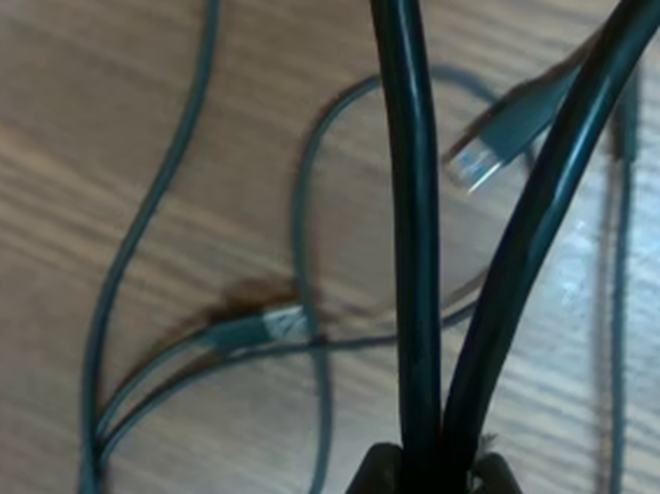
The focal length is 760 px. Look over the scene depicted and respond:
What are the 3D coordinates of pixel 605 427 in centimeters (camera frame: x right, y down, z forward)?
(9.3, 6.1, 24.7)

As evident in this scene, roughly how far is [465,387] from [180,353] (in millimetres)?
197

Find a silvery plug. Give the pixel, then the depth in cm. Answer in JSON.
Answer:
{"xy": [481, 157], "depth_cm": 23.7}

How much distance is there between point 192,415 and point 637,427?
0.15m

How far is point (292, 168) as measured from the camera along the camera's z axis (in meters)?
0.26

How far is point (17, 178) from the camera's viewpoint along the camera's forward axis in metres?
0.27

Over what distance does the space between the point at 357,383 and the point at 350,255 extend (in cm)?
4.4

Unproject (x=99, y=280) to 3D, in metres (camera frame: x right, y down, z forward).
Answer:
(-0.076, 0.011, 0.271)

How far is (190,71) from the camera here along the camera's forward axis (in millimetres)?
259

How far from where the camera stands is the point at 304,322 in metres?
0.26

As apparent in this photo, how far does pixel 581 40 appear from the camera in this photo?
235 millimetres

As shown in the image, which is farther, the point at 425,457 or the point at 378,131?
the point at 378,131

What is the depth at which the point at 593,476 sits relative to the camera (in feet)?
0.82

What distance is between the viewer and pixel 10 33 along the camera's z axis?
0.27m

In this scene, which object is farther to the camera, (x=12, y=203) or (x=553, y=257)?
(x=12, y=203)

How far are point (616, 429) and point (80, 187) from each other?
19.8 centimetres

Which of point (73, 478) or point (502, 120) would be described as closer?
point (502, 120)

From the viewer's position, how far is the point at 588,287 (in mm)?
243
